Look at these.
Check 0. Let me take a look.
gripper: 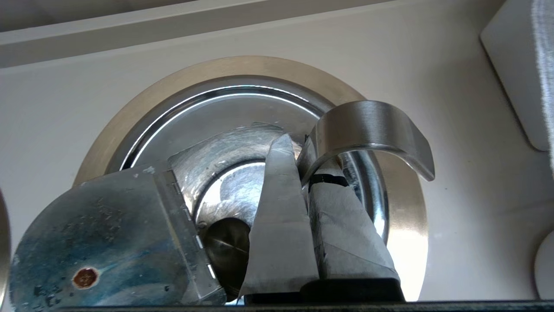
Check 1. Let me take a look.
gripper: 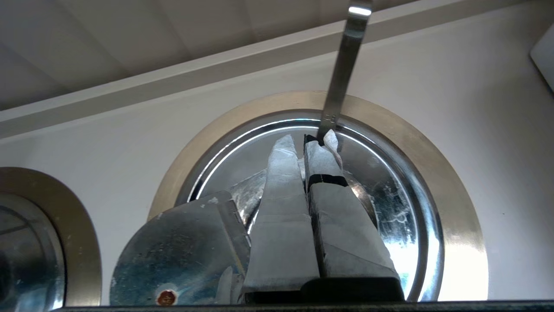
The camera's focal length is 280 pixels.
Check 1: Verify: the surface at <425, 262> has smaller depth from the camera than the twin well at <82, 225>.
Yes
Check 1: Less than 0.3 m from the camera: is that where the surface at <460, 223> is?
Yes
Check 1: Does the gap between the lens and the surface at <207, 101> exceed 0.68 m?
No
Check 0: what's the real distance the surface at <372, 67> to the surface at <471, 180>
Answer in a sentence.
The surface at <372, 67> and the surface at <471, 180> sit about 0.14 m from each other.
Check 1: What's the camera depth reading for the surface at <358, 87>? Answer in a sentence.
Measured from the camera, the surface at <358, 87> is 0.30 m away.
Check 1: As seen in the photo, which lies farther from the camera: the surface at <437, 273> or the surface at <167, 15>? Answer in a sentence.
Ranking the surface at <437, 273> and the surface at <167, 15> by depth, the farther comes out as the surface at <167, 15>.
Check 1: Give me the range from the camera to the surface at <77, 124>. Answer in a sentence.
The camera's distance to the surface at <77, 124> comes out to 0.33 m.
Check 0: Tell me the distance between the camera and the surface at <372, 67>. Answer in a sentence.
The distance from the camera to the surface at <372, 67> is 0.28 m.
